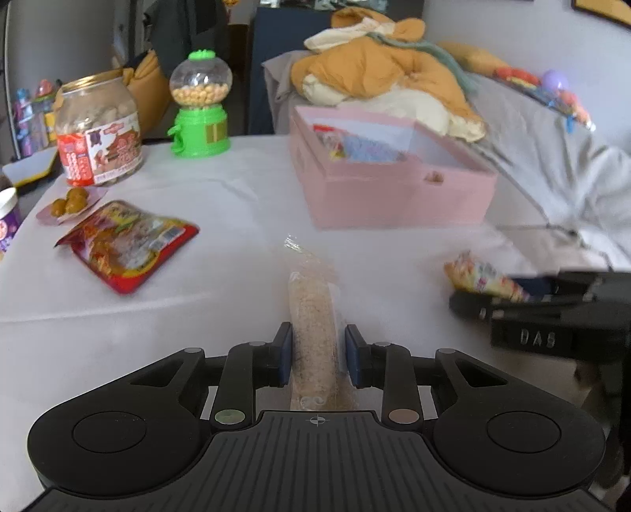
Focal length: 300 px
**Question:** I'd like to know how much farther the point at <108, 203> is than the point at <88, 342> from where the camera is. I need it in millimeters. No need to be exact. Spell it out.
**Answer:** One hundred one millimetres

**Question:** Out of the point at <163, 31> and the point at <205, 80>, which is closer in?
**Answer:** The point at <205, 80>

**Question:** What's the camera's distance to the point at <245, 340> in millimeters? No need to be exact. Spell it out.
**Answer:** One hundred seventy-three millimetres

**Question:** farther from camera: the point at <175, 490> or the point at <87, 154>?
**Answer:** The point at <87, 154>

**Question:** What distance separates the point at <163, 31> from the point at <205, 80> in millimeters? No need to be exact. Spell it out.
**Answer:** One thousand sixty-three millimetres

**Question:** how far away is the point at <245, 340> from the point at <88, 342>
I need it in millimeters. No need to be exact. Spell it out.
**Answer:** One hundred eleven millimetres

